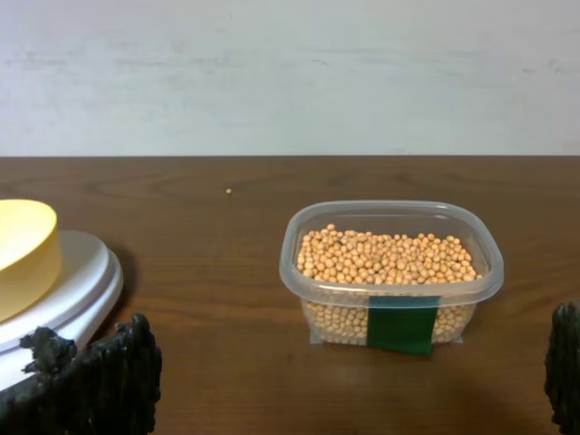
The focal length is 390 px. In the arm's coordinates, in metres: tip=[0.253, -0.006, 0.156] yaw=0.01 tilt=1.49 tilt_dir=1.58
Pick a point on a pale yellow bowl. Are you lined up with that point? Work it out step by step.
Pale yellow bowl: pixel (11, 290)
Where the gripper would land if it went straight down: below the picture
Gap right in the picture ≈ -0.224 m
Gap up in the picture ≈ 0.134 m
Picture right, in the arm's axes = (cos(yaw), sin(yaw)) = (cos(0.01), sin(0.01)) = (1.000, 0.010)
Picture up, in the arm's axes = (-sin(yaw), cos(yaw)) = (-0.010, 1.000)
Move = gap right · picture right + gap up · picture up = -0.224 · (1.000, 0.010) + 0.134 · (-0.010, 1.000) = (-0.225, 0.132) m
New position = tip + move = (0.253, -0.006) + (-0.225, 0.132) = (0.028, 0.126) m
Distance to move = √((-0.225)² + 0.132²) = 0.261 m
Lined up (within 0.02 m)? 0.261 ≥ 0.02, so no
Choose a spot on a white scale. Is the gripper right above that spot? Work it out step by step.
White scale: pixel (73, 309)
Where the gripper would land if it went straight down: below the picture
Gap right in the picture ≈ -0.203 m
Gap up in the picture ≈ 0.150 m
Picture right, in the arm's axes = (cos(yaw), sin(yaw)) = (cos(0.01), sin(0.01)) = (1.000, 0.010)
Picture up, in the arm's axes = (-sin(yaw), cos(yaw)) = (-0.010, 1.000)
Move = gap right · picture right + gap up · picture up = -0.203 · (1.000, 0.010) + 0.150 · (-0.010, 1.000) = (-0.205, 0.148) m
New position = tip + move = (0.253, -0.006) + (-0.205, 0.148) = (0.048, 0.142) m
Distance to move = √((-0.205)² + 0.148²) = 0.253 m
Lined up (within 0.02 m)? 0.253 ≥ 0.02, so no
